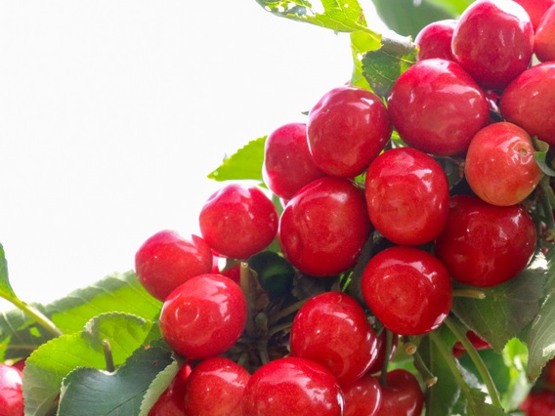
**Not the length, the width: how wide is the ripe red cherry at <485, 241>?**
25 millimeters

